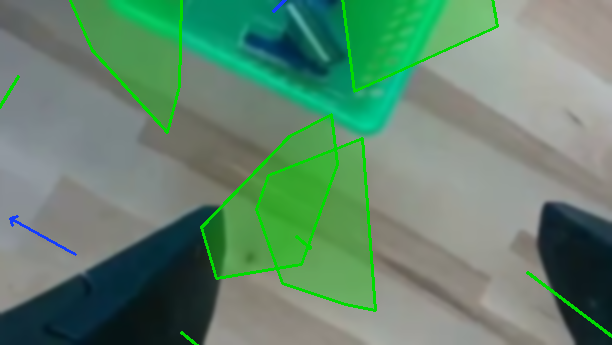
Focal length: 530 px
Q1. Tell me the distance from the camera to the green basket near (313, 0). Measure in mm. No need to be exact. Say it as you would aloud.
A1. two hundred twenty-two millimetres

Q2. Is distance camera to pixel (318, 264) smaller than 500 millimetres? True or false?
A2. true

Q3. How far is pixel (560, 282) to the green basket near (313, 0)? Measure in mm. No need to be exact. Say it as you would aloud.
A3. one hundred sixty-two millimetres

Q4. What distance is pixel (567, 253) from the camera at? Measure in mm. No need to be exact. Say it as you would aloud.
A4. ninety-four millimetres

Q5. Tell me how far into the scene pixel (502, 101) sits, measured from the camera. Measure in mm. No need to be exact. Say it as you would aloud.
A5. two hundred fifty-seven millimetres

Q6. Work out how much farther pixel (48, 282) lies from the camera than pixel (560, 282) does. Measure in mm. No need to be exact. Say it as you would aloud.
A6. one hundred fifty-six millimetres

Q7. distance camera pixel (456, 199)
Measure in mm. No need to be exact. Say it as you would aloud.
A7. two hundred fifty-nine millimetres

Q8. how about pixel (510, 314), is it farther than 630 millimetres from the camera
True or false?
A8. false

